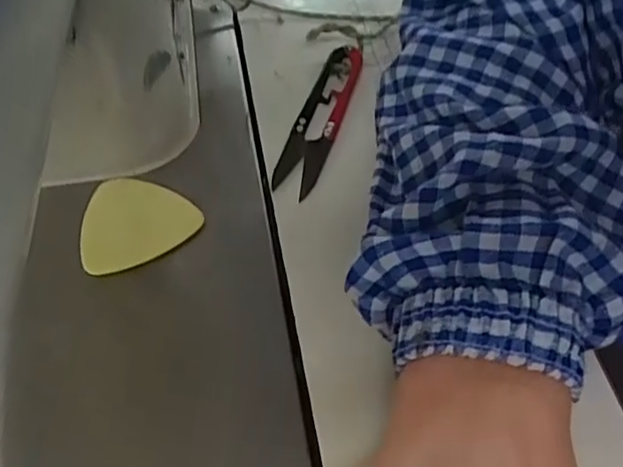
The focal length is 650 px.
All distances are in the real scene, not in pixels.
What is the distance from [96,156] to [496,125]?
0.184 metres

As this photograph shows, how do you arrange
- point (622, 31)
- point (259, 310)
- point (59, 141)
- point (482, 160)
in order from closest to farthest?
point (482, 160) → point (622, 31) → point (59, 141) → point (259, 310)

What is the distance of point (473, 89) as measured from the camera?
26.5cm

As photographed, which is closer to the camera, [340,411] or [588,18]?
[340,411]

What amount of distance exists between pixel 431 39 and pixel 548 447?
17.6 cm

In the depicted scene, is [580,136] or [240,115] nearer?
[580,136]

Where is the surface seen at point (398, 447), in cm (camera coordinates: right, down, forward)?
(2.7, 6.7, 20.6)

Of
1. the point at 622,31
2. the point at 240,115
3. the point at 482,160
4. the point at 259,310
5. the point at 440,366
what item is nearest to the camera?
the point at 440,366

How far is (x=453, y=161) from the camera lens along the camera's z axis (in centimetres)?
23.3

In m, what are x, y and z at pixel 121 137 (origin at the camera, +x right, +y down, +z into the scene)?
(-0.090, -0.046, 0.310)

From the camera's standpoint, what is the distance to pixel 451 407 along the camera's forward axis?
0.658 ft

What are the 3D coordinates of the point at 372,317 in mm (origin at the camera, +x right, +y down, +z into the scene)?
(22, 31, 240)

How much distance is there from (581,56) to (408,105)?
7.7 centimetres

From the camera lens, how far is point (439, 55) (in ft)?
0.913

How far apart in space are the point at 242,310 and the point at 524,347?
276 mm

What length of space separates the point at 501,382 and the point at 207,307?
0.275m

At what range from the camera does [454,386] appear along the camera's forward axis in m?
0.203

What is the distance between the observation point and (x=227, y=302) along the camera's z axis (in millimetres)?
446

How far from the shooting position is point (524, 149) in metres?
0.232

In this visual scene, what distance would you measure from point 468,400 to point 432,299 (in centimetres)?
3.6

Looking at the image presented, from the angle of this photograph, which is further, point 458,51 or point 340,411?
point 458,51

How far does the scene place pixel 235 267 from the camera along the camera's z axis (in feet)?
1.381

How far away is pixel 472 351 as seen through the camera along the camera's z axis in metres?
0.205
